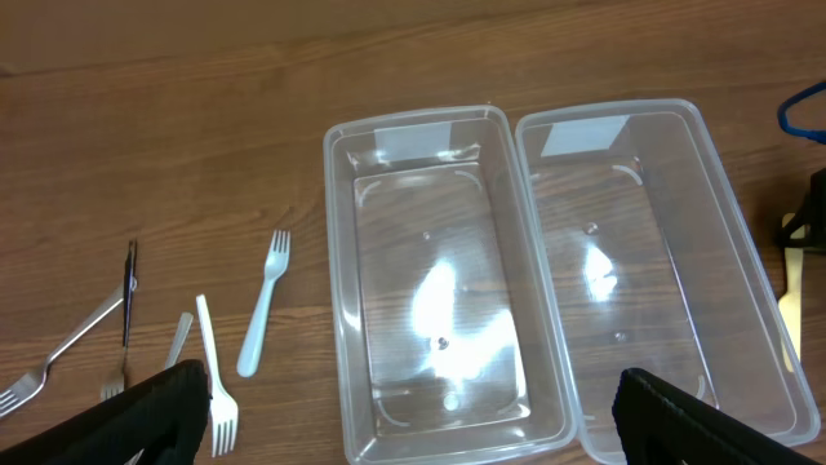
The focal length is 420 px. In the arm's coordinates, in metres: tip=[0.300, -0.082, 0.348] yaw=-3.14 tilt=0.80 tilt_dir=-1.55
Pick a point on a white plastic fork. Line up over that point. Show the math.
White plastic fork: pixel (276, 262)
Where the gripper would land: (417, 383)
Offset right in the image ≈ -0.160 m
Offset up in the image ≈ 0.128 m
Image right, in the arm's axes = (cos(yaw), sin(yaw)) = (cos(-3.14), sin(-3.14)) = (-1.000, -0.002)
Image up, in the arm's axes = (-sin(yaw), cos(yaw)) = (0.002, -1.000)
Move = offset right × image right + offset up × image up = -0.160 × (-1.000, -0.002) + 0.128 × (0.002, -1.000) = (0.160, -0.128) m
Goal = tip + move = (0.300, -0.082) + (0.160, -0.128) = (0.460, -0.210) m
Length of the move = √(0.160² + (-0.128)²) = 0.205 m
Lined up before moving (within 0.02 m)? 0.205 ≥ 0.02, so no
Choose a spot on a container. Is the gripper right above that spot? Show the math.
Container: pixel (546, 266)
Where the gripper would land: (417, 383)
Offset right in the image ≈ 0.113 m
Offset up in the image ≈ 0.098 m
Image right, in the arm's axes = (cos(yaw), sin(yaw)) = (cos(-3.14), sin(-3.14)) = (-1.000, -0.002)
Image up, in the arm's axes = (-sin(yaw), cos(yaw)) = (0.002, -1.000)
Move = offset right × image right + offset up × image up = 0.113 × (-1.000, -0.002) + 0.098 × (0.002, -1.000) = (-0.113, -0.098) m
Goal = tip + move = (0.300, -0.082) + (-0.113, -0.098) = (0.187, -0.180) m
Length of the move = √((-0.113)² + (-0.098)²) = 0.150 m
Lined up (within 0.02 m)? 0.150 ≥ 0.02, so no
